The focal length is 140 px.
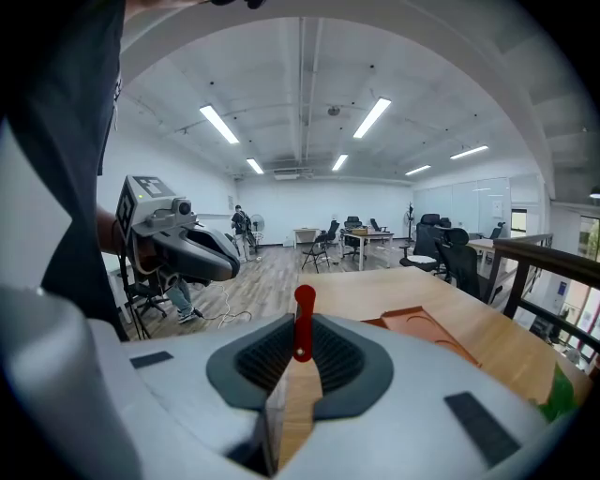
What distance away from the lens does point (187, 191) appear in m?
2.782

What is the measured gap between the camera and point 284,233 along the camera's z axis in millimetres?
5520

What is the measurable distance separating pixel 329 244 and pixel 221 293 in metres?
4.001

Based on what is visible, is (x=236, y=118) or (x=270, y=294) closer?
(x=270, y=294)

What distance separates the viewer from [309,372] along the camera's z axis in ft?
0.843

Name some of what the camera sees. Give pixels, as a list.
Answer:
- box (423, 328)

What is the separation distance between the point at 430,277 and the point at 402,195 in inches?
248.71

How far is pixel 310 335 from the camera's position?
3.92 inches

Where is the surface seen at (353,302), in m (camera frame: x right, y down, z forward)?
(0.217, 0.239, 0.538)

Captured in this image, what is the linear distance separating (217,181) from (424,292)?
5.325 meters

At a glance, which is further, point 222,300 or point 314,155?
point 314,155

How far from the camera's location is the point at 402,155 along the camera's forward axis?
154.45 inches

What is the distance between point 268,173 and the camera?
5227 millimetres

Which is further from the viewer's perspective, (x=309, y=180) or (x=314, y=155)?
(x=309, y=180)

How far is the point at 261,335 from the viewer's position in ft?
0.219

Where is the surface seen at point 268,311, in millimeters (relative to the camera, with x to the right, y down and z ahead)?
(-410, 859, 1677)

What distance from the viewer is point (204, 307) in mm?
1665

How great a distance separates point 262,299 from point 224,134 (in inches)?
119.06
